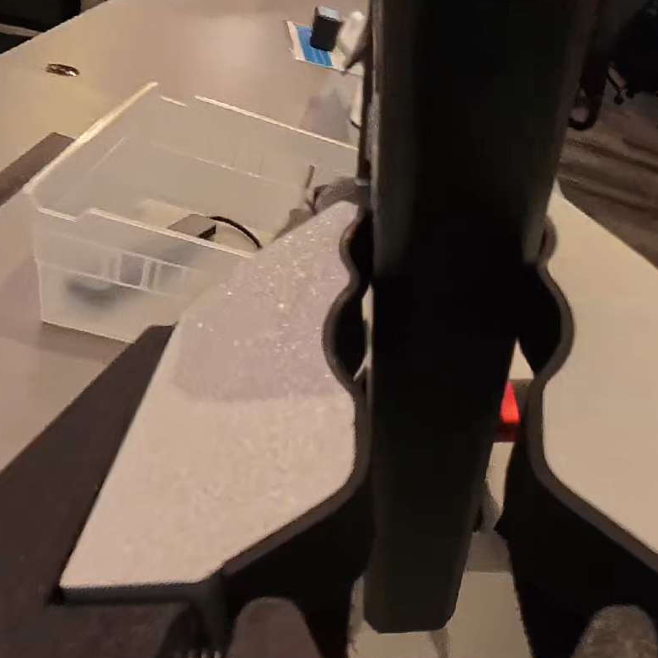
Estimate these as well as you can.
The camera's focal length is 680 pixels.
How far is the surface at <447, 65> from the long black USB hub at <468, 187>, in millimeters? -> 15 mm
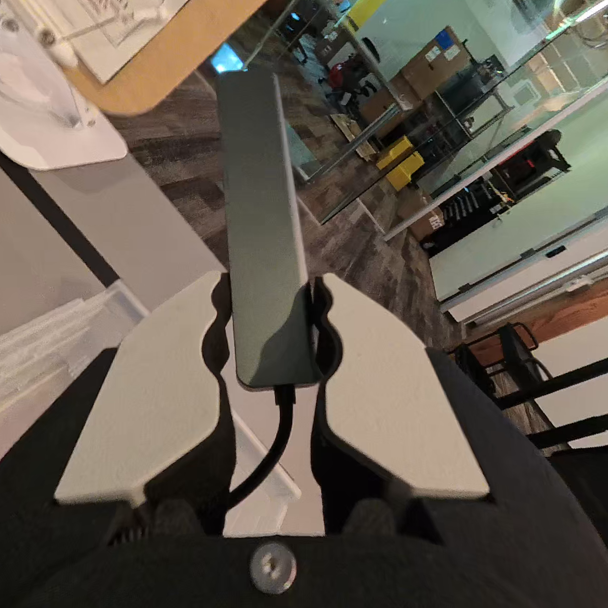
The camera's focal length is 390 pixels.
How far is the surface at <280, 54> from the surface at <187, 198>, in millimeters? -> 3872 mm
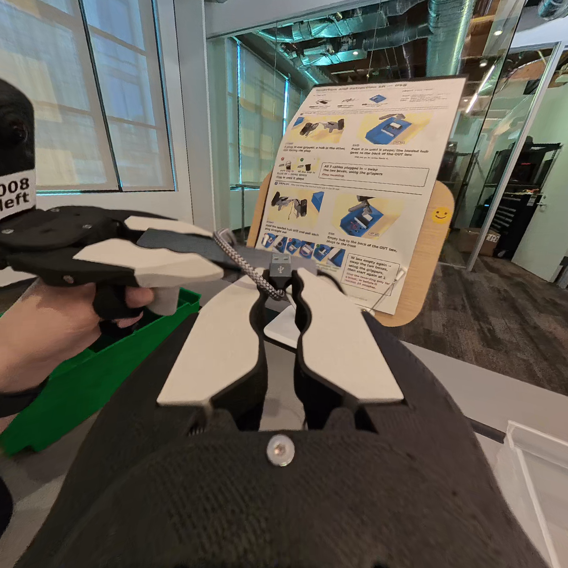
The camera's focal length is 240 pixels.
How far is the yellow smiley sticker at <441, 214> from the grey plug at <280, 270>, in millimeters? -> 335 mm
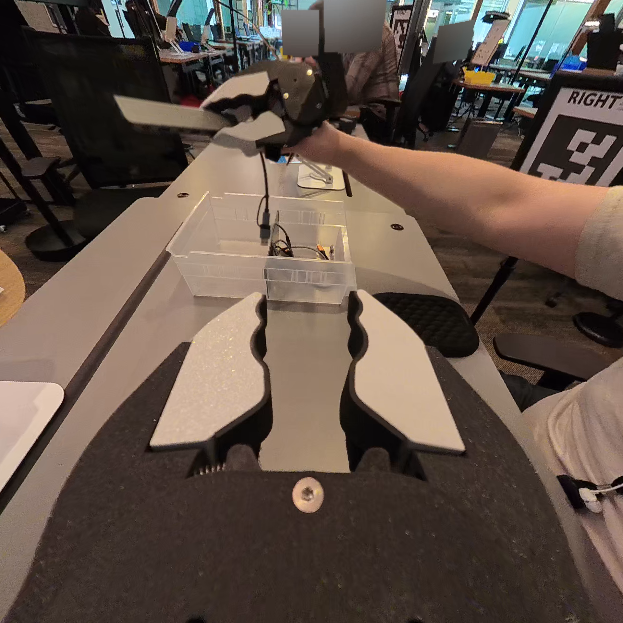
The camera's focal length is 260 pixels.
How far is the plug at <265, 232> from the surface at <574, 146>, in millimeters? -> 710 mm
